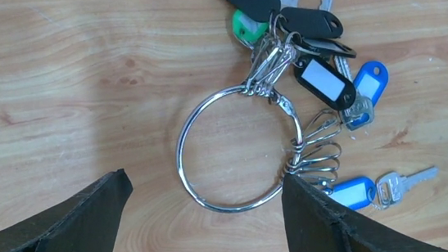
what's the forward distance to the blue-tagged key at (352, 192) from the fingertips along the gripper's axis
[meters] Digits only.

0.046

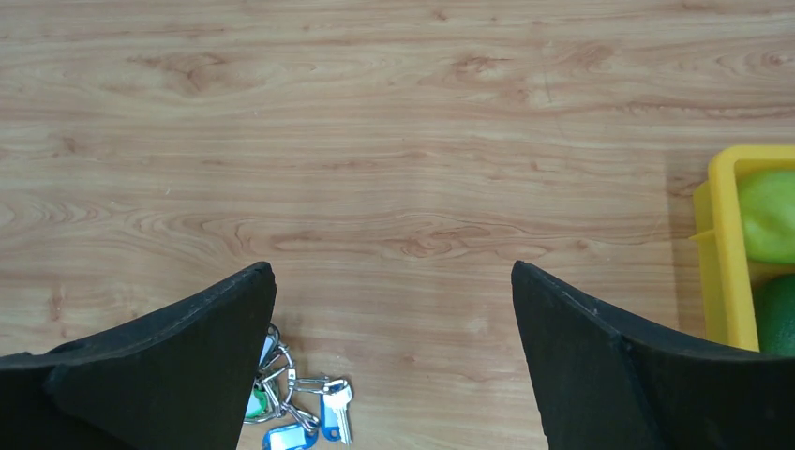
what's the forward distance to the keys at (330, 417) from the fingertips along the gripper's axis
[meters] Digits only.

0.010

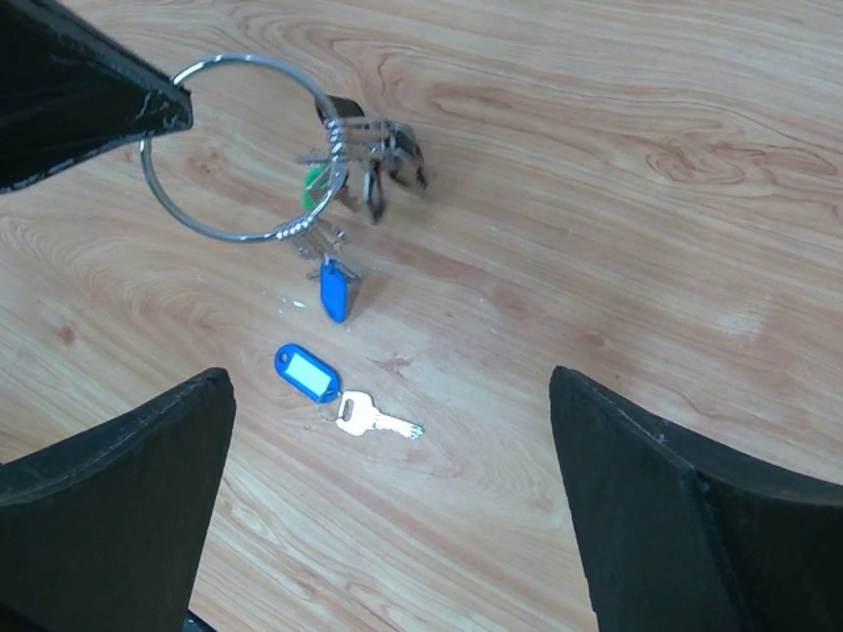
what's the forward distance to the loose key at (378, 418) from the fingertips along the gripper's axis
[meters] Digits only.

0.082

